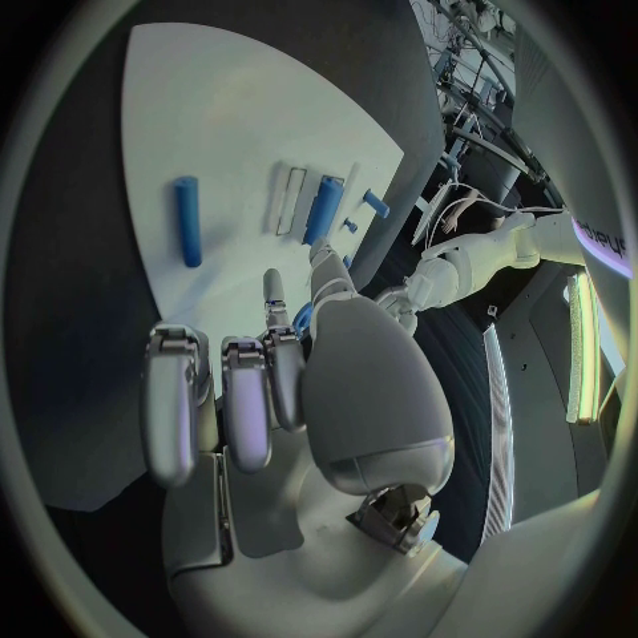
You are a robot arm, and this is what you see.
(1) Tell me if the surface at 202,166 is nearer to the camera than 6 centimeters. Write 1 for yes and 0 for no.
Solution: 0
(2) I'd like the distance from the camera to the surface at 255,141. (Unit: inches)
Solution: 3.9 inches from the camera.
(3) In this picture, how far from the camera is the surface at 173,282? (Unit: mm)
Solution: The depth is 114 millimeters.
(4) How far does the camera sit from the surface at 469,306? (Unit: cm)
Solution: Maybe 215.5 centimeters.
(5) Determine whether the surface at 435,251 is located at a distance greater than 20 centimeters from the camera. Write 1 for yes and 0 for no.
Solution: 1
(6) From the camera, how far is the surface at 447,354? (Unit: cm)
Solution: Looks like 136.3 centimeters.
